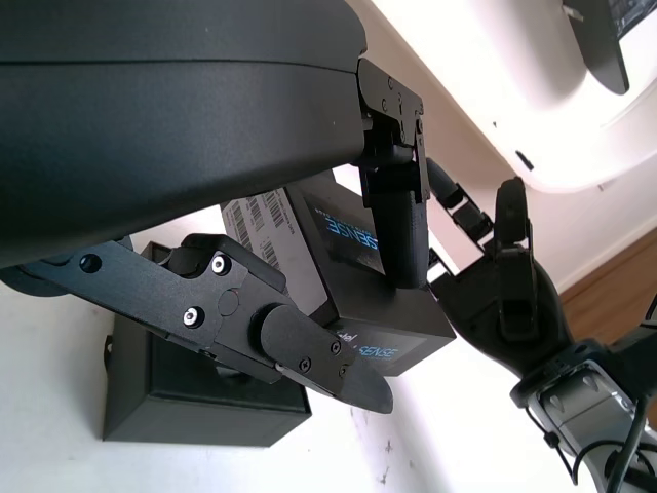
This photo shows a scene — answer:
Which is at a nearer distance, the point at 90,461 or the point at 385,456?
the point at 90,461

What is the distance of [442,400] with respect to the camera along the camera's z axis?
0.350 meters

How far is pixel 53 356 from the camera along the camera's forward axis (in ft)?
0.501

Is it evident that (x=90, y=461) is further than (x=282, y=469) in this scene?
No

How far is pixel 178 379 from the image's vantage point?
0.475 ft

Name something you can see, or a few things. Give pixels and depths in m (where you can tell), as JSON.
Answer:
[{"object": "lid", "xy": [353, 276]}, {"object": "box", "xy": [195, 390], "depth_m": 0.148}]

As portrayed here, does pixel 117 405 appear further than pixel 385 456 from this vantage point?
No

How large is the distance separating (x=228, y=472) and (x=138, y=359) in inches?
2.79

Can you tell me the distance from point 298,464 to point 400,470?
0.297ft

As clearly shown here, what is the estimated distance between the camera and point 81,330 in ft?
0.540

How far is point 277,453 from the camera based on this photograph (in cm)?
19.9

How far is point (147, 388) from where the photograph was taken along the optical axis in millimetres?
136

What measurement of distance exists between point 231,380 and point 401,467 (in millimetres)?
162

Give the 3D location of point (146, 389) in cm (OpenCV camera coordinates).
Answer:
(-6.2, 5.0, 13.6)

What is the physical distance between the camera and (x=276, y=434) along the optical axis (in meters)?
0.189

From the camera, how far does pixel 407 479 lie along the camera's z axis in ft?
0.850

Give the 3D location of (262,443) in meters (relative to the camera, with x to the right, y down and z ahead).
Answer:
(-0.031, 0.095, 0.191)

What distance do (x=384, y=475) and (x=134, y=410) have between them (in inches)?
6.74
